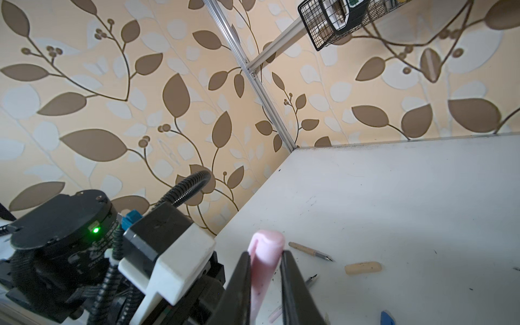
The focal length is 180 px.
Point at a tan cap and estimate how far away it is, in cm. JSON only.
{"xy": [363, 267], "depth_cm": 32.3}
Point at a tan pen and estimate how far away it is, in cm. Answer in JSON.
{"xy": [309, 251], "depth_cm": 41.0}
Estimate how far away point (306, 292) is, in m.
0.063
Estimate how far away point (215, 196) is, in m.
0.775
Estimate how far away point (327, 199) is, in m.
0.517
